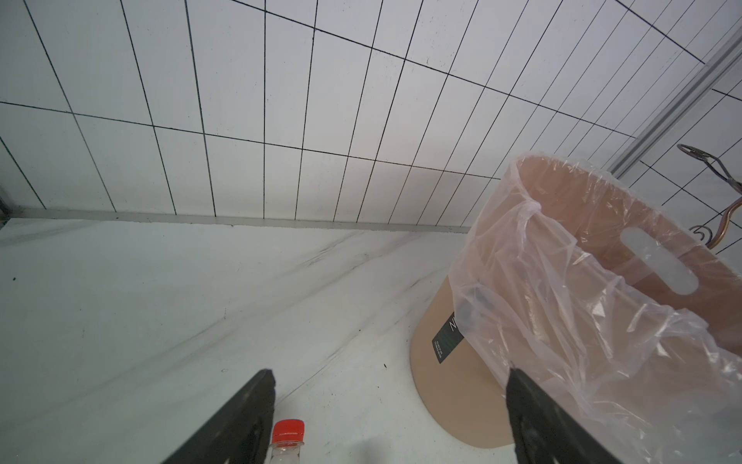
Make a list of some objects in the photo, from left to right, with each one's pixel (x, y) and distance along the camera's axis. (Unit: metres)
clear bottle with red cap: [288, 435], 0.245 m
clear plastic bag: [564, 277], 0.162 m

